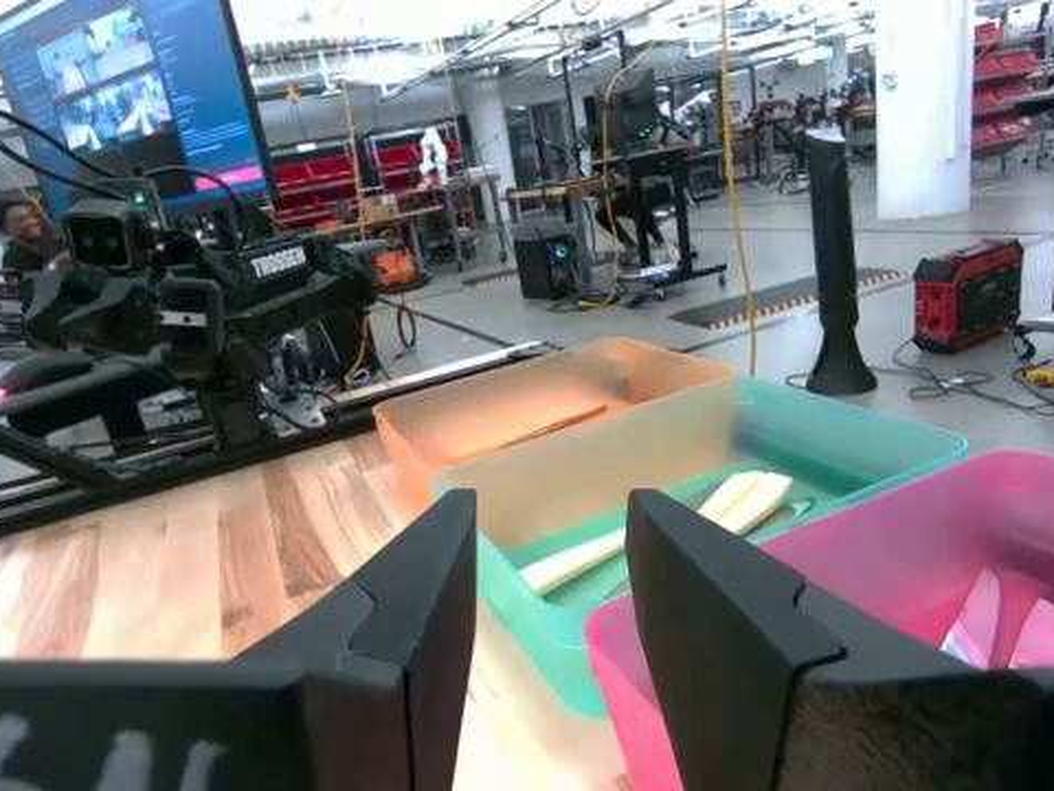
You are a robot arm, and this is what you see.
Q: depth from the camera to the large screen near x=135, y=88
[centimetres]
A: Approximately 134.1cm
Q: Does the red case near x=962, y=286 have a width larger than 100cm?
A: No
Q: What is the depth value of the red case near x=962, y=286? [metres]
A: Approximately 2.951m
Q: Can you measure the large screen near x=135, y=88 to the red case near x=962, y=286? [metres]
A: Approximately 3.100m
